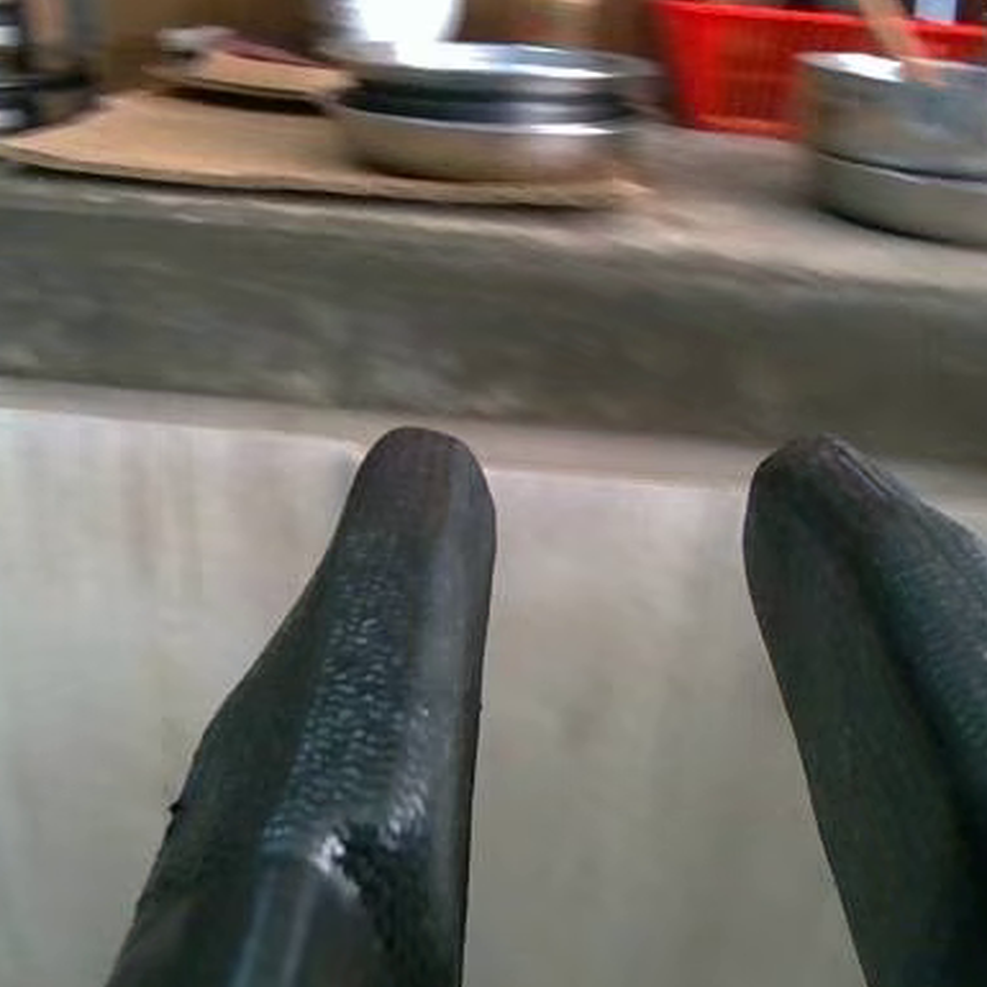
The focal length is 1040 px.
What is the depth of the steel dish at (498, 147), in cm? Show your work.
Actual span ~ 12.9 cm
Endpoints: (347, 138), (624, 156)
Span in pixels = sqrt((624 - 347)**2 + (156 - 138)**2) = 278 px
Distance = focal length * actual span / span in pixels = 1040 * 12.9 / 278 = 48.3 cm
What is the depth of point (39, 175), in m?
0.45
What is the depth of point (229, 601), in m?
0.50
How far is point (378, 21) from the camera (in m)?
0.82
